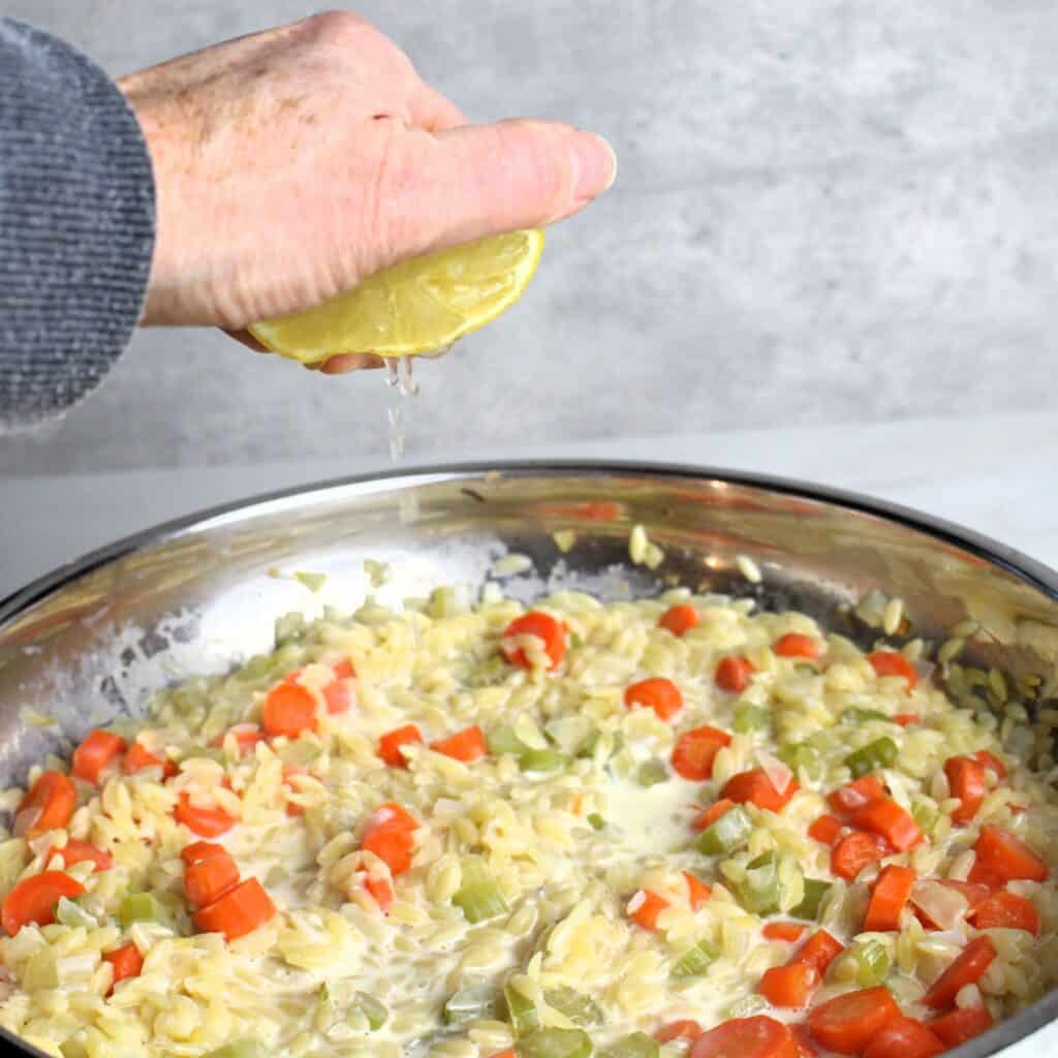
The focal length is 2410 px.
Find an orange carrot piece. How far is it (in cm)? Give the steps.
Location: (961, 972)
Opposite edges: (929, 1005), (992, 941)
Size in pixels = √((992 − 929)² + (1005 − 941)²) = 90 px
Physical size ≈ 1.8 cm
Distance from the camera = focal length × physical size ÷ size in pixels = 2410 × 1.8 ÷ 90 = 48.2 cm
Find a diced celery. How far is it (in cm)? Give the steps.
Location: (478, 893)
Opposite edges: (467, 860), (488, 919)
Size in pixels = √((488 − 467)² + (919 − 860)²) = 63 px
Physical size ≈ 1.3 cm
Distance from the camera = focal length × physical size ÷ size in pixels = 2410 × 1.3 ÷ 63 = 49.7 cm
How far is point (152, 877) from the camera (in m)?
0.521
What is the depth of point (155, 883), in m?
0.519
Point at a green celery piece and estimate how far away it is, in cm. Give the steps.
Location: (760, 885)
Opposite edges: (756, 914), (765, 852)
Size in pixels = √((765 − 756)² + (914 − 852)²) = 63 px
Physical size ≈ 1.3 cm
Distance from the camera = focal length × physical size ÷ size in pixels = 2410 × 1.3 ÷ 63 = 49.7 cm
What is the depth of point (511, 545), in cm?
63.6
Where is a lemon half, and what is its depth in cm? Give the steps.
Location: (412, 302)
Opposite edges: (269, 348), (541, 251)
Size in pixels = √((541 − 269)² + (348 − 251)²) = 289 px
Physical size ≈ 5.8 cm
Distance from the camera = focal length × physical size ÷ size in pixels = 2410 × 5.8 ÷ 289 = 48.4 cm
